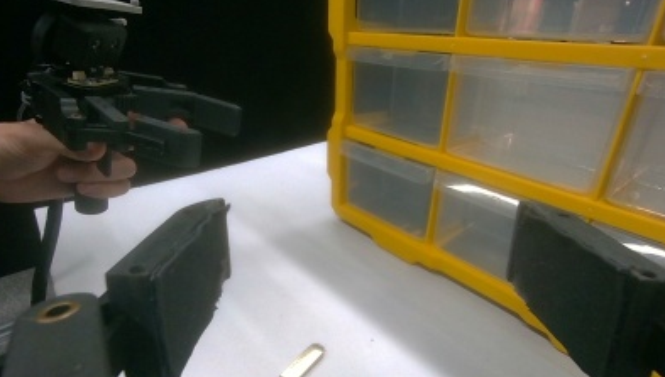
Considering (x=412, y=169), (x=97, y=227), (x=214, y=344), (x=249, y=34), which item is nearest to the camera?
(x=214, y=344)

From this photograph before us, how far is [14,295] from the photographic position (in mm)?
1131

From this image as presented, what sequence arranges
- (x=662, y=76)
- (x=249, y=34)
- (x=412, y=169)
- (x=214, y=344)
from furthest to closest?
(x=249, y=34) → (x=412, y=169) → (x=214, y=344) → (x=662, y=76)

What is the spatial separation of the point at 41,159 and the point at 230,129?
5.23 inches

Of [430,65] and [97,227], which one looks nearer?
[430,65]

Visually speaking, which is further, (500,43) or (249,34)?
(249,34)

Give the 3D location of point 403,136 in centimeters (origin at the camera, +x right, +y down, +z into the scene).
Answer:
(6.8, -5.0, 35.4)

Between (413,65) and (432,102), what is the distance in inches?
1.43

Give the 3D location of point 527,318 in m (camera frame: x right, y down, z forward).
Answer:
(0.154, 0.103, 0.288)

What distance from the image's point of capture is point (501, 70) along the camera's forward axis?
26.0 cm

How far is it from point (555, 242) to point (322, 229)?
0.359m

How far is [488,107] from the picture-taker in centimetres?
28.3

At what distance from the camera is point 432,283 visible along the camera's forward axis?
342mm

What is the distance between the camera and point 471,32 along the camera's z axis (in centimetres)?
27.7

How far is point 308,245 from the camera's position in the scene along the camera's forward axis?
1.295 feet

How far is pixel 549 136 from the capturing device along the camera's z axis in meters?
0.255

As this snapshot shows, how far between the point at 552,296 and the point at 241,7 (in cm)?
73.4

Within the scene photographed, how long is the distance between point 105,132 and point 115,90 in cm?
6.9

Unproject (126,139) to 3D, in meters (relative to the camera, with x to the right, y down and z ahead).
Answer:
(-0.123, -0.029, 0.219)

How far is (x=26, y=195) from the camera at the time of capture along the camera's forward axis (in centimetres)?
27.8

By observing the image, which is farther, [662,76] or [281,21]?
[281,21]

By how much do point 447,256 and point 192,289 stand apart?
294mm

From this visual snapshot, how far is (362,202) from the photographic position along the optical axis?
414mm
